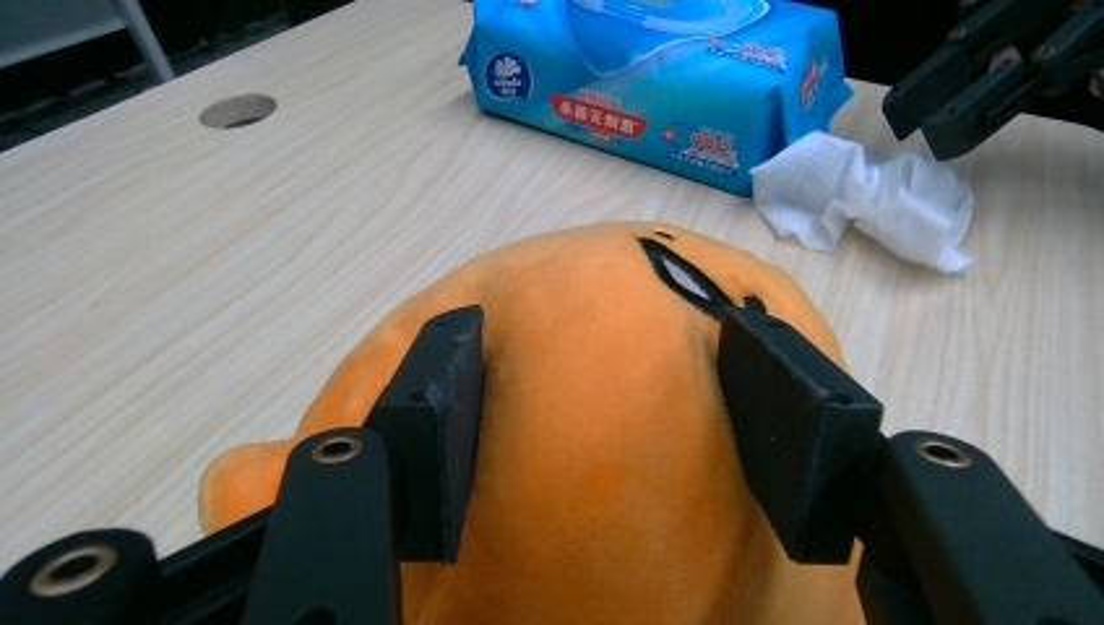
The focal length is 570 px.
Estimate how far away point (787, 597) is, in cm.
8.8
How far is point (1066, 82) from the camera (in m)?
0.231
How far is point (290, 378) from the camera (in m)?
0.225
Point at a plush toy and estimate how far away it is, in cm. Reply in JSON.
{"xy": [618, 535], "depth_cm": 8.3}
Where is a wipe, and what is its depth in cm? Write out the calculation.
Location: (826, 188)
Edge pixels: (752, 180), (970, 217)
Span in the image = √((970 − 752)² + (217 − 180)²) = 221 px
Real span ≈ 10.3 cm
Distance = focal length × real span / span in the image = 570 × 10.3 / 221 = 26.6 cm
